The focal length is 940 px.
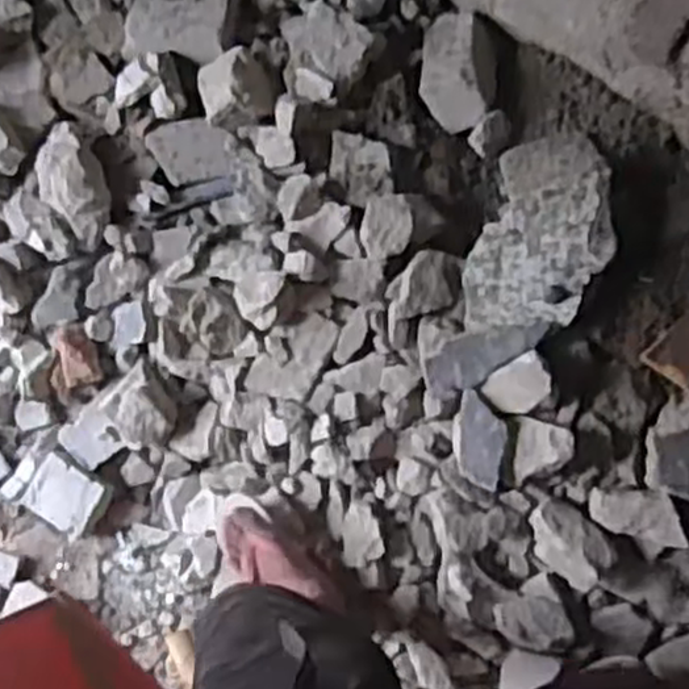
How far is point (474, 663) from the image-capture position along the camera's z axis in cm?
139.5

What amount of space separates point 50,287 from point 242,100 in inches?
15.89

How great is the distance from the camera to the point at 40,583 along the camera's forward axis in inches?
55.37

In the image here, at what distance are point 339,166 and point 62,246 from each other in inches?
17.23

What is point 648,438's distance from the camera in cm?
139.5

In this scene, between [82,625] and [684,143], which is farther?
[684,143]

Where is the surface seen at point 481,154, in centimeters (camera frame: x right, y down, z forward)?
(19.3, -27.8, 148.1)

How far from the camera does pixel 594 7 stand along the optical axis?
1.289 metres

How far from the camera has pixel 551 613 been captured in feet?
4.461

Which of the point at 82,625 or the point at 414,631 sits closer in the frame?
the point at 82,625

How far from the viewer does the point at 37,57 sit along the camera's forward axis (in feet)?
4.880

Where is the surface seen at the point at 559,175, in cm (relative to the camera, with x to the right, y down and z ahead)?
(28.6, -22.9, 139.9)

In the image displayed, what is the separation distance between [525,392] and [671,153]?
0.403m

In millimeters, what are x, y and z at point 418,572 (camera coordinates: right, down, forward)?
(102, 335, 1385)

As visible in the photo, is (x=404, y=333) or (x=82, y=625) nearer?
(x=82, y=625)

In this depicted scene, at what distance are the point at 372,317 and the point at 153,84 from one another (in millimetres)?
486

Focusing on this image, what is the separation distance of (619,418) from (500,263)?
0.928 ft

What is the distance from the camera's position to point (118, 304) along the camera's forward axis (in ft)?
4.712

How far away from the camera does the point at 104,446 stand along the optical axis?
141.3cm

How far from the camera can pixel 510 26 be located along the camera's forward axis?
143.5 centimetres

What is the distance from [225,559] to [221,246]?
0.470m
